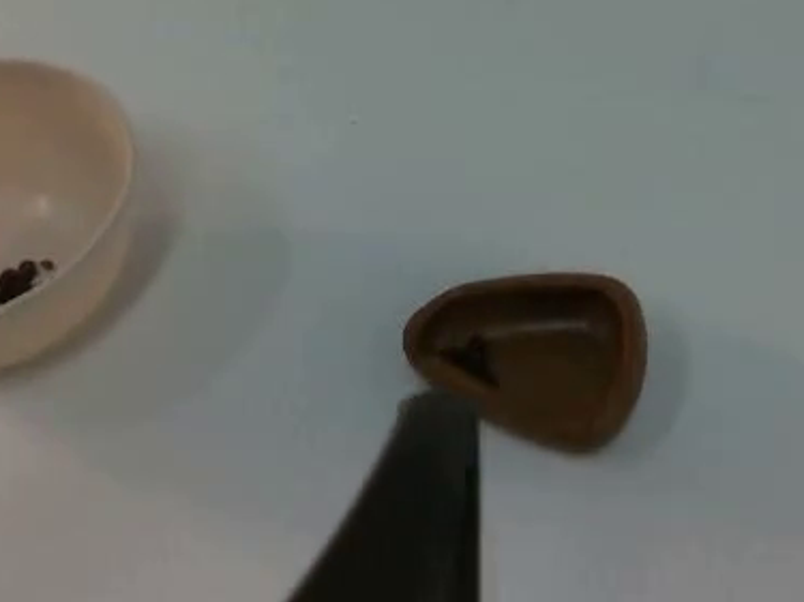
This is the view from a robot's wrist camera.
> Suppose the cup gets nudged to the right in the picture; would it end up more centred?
no
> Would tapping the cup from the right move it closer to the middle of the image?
yes
